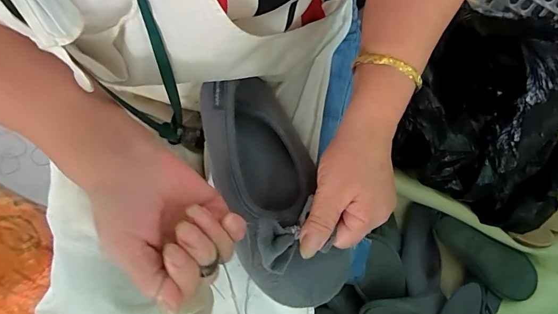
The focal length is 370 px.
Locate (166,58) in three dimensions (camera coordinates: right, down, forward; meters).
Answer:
(-0.081, -0.072, 0.289)

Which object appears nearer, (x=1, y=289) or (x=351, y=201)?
(x=351, y=201)

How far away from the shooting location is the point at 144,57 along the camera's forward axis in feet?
0.96

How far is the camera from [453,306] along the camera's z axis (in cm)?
64.4

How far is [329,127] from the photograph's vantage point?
0.40 meters

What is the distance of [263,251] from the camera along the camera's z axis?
28.9cm

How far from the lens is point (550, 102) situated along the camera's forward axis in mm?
517

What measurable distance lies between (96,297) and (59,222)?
0.09m

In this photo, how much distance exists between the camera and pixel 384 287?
2.141 feet

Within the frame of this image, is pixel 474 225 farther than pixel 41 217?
Yes

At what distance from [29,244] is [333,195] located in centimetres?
48.4

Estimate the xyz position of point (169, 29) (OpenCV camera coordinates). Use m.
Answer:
(-0.068, -0.081, 0.251)

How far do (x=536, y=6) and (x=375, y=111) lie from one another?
2.254 feet

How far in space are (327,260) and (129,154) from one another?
176 mm

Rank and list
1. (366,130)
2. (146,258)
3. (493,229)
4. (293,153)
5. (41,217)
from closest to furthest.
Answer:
(146,258), (366,130), (293,153), (41,217), (493,229)

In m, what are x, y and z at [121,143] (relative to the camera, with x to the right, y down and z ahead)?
(-0.109, -0.008, 0.273)

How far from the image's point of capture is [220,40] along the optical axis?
253 millimetres

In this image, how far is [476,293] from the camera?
65.6cm

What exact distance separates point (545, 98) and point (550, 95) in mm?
10

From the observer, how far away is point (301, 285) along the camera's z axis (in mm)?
297

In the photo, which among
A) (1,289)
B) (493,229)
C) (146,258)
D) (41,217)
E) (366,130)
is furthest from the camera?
(493,229)

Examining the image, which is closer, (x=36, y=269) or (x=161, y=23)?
(x=161, y=23)

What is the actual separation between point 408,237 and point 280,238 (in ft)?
1.72
